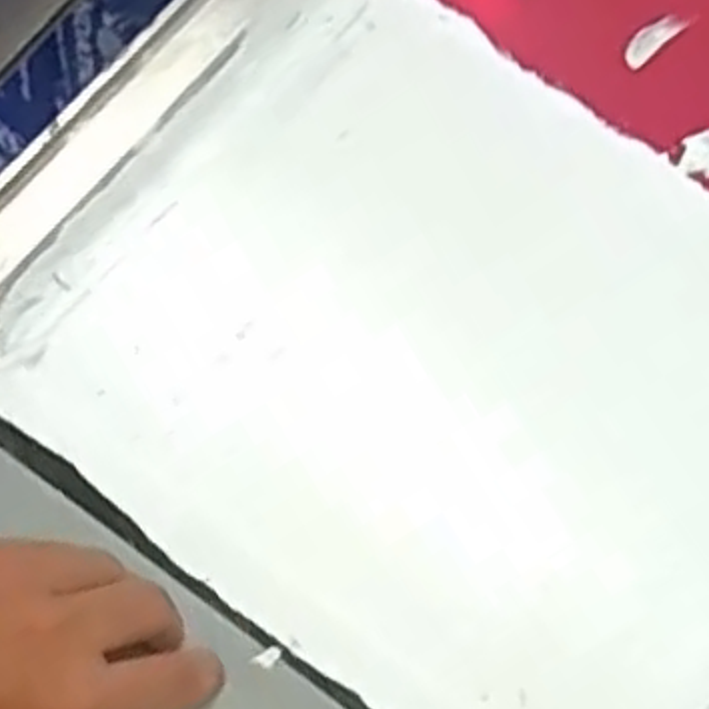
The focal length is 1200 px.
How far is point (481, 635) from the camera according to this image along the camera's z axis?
0.531 metres

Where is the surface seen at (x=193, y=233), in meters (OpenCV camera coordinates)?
(-0.078, -0.058, 0.585)

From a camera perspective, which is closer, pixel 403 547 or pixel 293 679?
pixel 293 679

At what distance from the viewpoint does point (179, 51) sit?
59.5 cm

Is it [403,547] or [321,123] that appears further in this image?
[321,123]

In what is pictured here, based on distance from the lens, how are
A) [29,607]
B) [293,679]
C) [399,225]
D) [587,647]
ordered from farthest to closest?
[399,225] > [587,647] > [293,679] > [29,607]

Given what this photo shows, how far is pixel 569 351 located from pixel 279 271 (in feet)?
0.473

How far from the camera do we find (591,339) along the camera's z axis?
58.1 centimetres

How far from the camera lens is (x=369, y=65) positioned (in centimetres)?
62.0

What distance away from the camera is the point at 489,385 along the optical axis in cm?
57.6

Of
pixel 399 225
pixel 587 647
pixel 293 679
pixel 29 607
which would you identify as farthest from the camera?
pixel 399 225

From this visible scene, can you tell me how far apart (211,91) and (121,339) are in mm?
135

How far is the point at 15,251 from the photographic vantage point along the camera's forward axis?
0.558m

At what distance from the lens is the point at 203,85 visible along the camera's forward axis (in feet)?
1.976

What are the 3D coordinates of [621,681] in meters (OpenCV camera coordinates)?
(0.117, 0.144, 0.518)

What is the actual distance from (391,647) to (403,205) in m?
0.215

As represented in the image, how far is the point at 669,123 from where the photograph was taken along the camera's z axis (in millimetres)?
617

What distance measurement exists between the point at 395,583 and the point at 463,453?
0.233ft

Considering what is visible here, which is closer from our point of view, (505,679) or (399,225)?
(505,679)

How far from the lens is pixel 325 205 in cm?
59.2

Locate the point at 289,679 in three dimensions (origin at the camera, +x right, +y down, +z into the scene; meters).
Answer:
(-0.026, 0.131, 0.472)

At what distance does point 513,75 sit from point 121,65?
0.195m

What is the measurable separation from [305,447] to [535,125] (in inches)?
7.95
